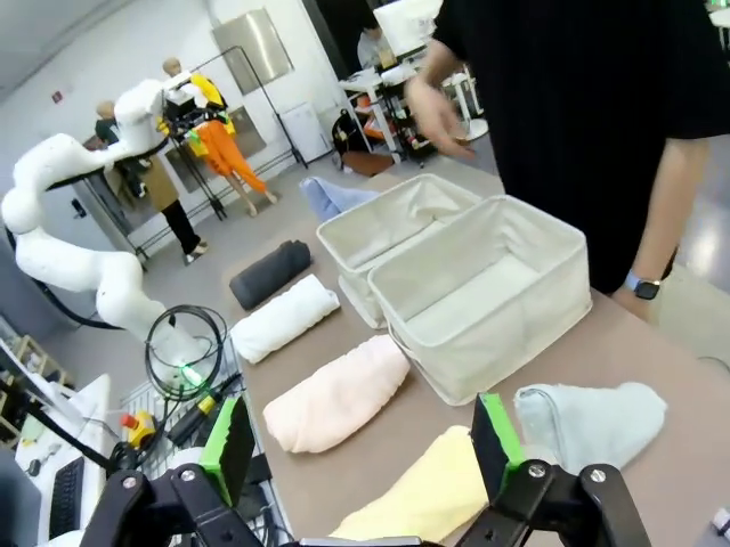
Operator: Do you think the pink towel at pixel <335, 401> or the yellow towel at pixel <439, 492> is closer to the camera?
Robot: the yellow towel
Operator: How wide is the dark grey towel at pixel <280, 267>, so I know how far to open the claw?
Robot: 8.2 centimetres
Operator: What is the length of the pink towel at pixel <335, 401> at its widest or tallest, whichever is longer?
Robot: 22.1 centimetres
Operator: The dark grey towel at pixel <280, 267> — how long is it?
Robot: 20.8 centimetres
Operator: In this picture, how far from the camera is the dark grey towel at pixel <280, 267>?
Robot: 96.3 centimetres
